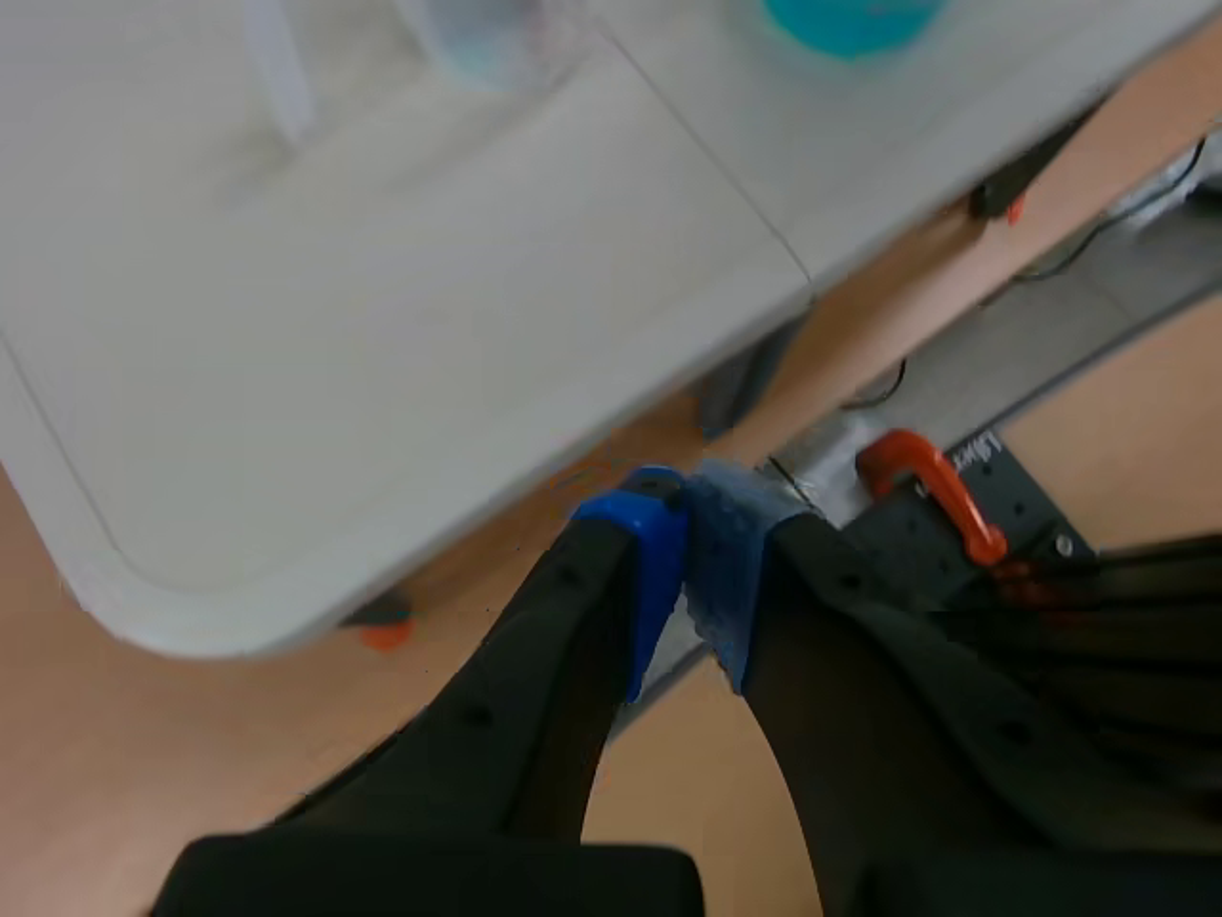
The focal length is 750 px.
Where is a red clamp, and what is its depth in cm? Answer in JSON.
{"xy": [902, 453], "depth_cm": 46.4}
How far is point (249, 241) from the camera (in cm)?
27.5
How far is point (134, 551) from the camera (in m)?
0.251
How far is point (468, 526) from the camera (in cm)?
26.7
